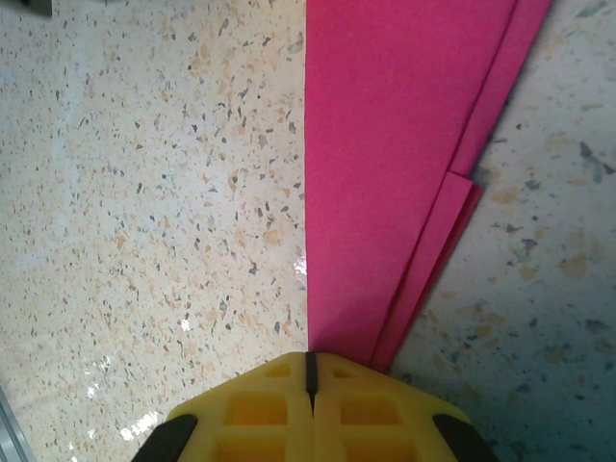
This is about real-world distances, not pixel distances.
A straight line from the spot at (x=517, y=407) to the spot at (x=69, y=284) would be 179 mm long.
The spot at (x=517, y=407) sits 70 mm from the camera.
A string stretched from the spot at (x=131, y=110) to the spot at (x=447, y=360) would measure 128 mm.
